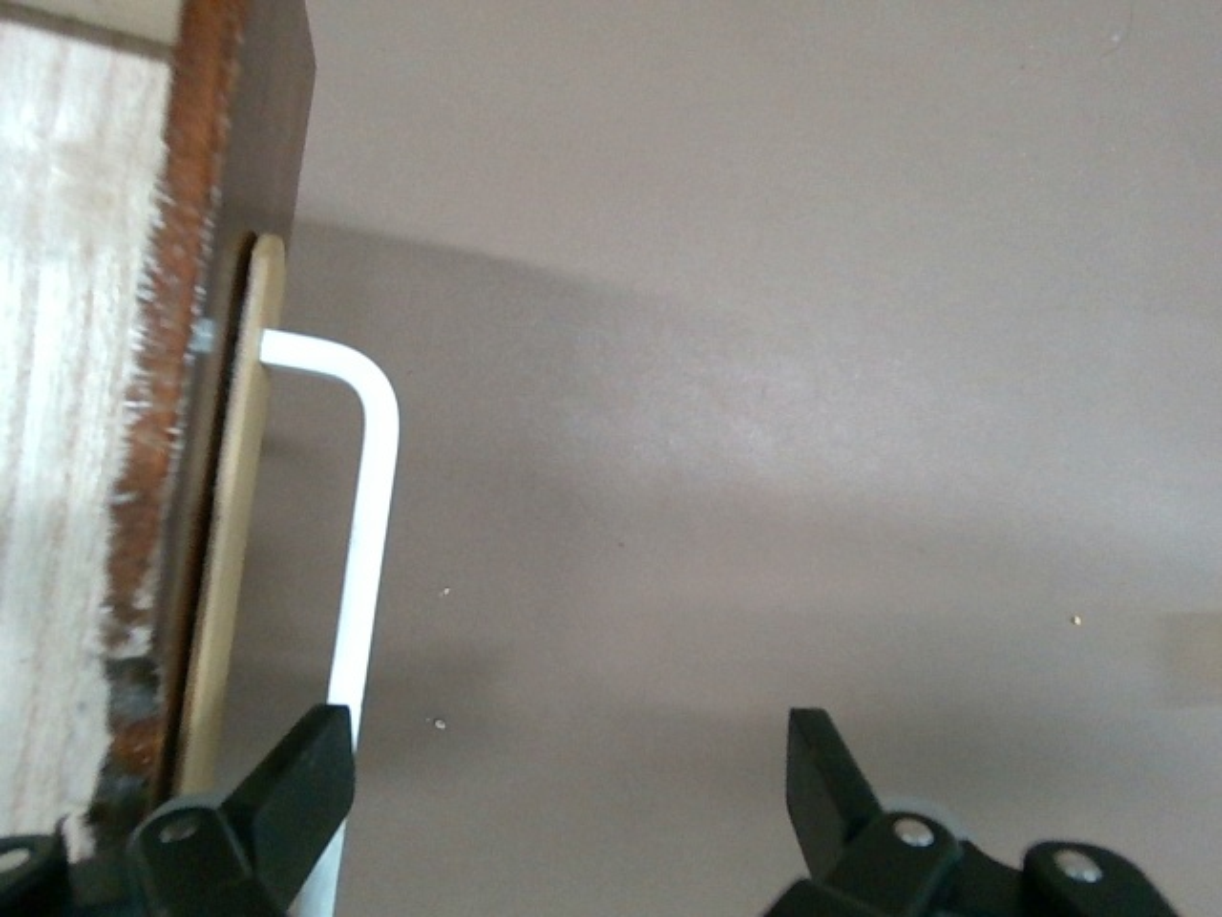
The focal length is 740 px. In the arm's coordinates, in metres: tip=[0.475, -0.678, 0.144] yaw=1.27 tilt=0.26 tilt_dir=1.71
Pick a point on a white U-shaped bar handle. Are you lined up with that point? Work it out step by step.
White U-shaped bar handle: pixel (281, 348)
Where the gripper would land: (509, 623)
Error right in the picture ~ -0.057 m
Error up in the picture ~ 0.086 m
Picture right, in the arm's axes = (cos(yaw), sin(yaw)) = (cos(1.27), sin(1.27)) = (0.296, 0.955)
Picture up, in the arm's axes = (-sin(yaw), cos(yaw)) = (-0.955, 0.296)
Move = error right * picture right + error up * picture up = -0.057 * (0.296, 0.955) + 0.086 * (-0.955, 0.296) = (-0.099, -0.029) m
Target = tip + move = (0.475, -0.678) + (-0.099, -0.029) = (0.376, -0.707) m
Distance to move = sqrt((-0.099)**2 + (-0.029)**2) = 0.103 m
Lined up (within 0.02 m)? 0.103 >= 0.02, so no
